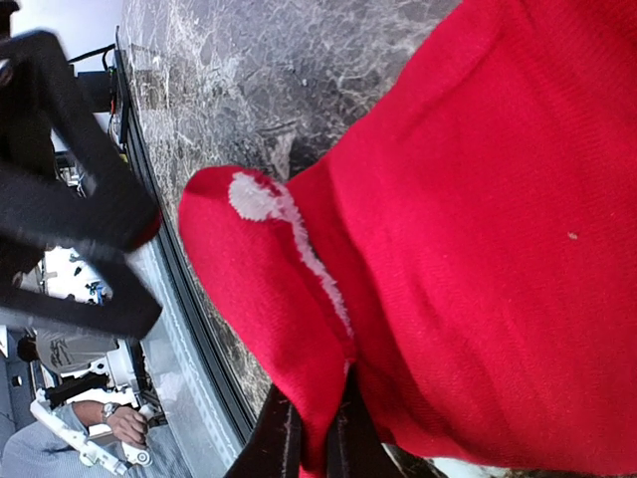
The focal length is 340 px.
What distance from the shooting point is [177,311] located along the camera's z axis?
0.26 meters

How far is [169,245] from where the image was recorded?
0.24 metres

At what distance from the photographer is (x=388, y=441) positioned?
7.5 cm

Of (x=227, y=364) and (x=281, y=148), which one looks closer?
(x=281, y=148)

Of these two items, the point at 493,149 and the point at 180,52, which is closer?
the point at 493,149

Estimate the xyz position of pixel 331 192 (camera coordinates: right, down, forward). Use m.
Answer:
(0.005, -0.011, 0.078)

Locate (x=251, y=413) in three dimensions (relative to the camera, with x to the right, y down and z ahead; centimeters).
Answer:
(-3.1, 9.3, 16.6)

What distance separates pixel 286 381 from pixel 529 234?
0.05 meters

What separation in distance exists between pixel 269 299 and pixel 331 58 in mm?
60

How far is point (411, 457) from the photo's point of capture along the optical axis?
0.08m

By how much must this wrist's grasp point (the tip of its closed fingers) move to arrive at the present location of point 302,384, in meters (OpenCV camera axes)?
(-0.002, -0.001, -0.017)

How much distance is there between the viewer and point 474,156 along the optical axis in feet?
0.16

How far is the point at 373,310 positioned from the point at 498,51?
0.181 feet

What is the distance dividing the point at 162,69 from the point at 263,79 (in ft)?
0.51

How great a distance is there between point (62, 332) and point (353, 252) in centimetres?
8.4

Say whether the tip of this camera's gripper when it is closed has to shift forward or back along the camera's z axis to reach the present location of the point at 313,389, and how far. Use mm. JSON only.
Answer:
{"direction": "back", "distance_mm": 17}

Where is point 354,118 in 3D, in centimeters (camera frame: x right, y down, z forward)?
(1.1, -2.8, 7.5)

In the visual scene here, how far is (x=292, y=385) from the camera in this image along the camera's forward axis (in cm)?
6.1

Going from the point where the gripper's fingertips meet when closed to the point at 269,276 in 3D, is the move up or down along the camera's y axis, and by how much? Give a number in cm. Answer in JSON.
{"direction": "up", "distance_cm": 2.2}

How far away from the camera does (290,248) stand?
7.5 cm

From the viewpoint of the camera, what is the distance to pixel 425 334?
59 millimetres

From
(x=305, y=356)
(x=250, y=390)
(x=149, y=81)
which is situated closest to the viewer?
(x=305, y=356)

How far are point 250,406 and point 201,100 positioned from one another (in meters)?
0.16

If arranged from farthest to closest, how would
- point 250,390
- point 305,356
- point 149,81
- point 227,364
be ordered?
1. point 149,81
2. point 227,364
3. point 250,390
4. point 305,356

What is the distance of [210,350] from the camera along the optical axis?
0.20 metres

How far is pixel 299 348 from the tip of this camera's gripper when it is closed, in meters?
0.01

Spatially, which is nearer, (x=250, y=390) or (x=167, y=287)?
(x=250, y=390)
